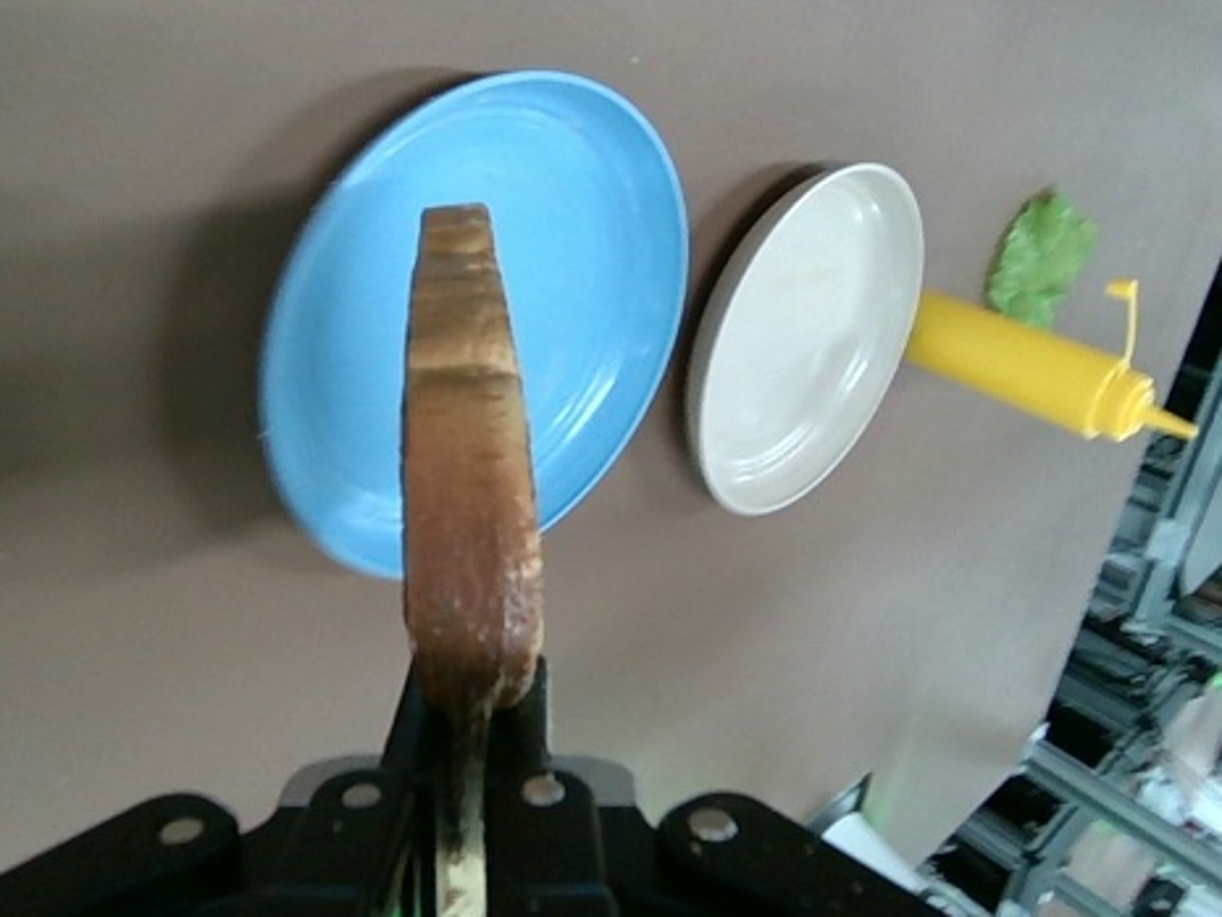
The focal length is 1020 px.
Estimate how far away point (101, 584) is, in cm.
33.3
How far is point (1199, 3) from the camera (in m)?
0.883
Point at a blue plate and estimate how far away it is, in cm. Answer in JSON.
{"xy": [558, 214], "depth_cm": 41.2}
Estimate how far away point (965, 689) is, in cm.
111.8
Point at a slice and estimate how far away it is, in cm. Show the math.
Location: (471, 450)
Edge pixels: (403, 576), (540, 576)
Size in the image = 540 − 403 = 137 px
True size ≈ 1.9 cm
Distance from the camera = focal length × true size / size in the image = 1020 × 1.9 / 137 = 14.1 cm
